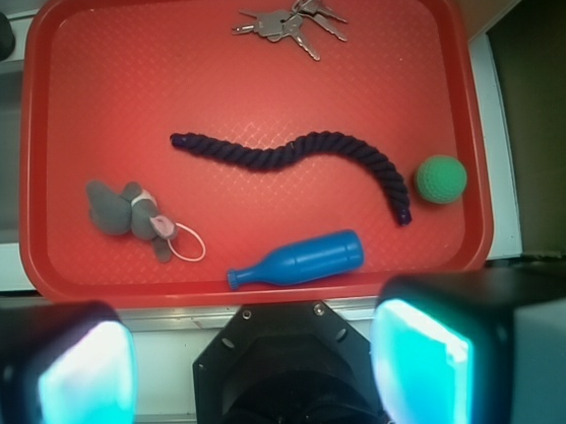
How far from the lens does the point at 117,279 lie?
12.53 inches

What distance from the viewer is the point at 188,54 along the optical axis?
1.102ft

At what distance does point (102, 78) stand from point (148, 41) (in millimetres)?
63

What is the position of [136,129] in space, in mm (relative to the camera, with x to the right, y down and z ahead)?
(-148, -84, 328)

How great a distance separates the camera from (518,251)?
364 mm

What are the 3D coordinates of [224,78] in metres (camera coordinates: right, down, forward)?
(-0.060, -0.138, 0.338)

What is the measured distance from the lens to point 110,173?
1.061 ft

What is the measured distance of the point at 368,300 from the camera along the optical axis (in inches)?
13.12

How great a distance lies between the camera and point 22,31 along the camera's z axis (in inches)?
13.38

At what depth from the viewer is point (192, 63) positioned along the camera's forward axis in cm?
33.6

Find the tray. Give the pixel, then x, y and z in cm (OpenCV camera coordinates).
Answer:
(89, 70), at (-20.2, -14.9, 32.7)

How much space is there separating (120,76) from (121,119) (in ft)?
0.152

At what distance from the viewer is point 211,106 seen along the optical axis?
0.335 meters

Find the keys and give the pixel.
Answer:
[290, 24]
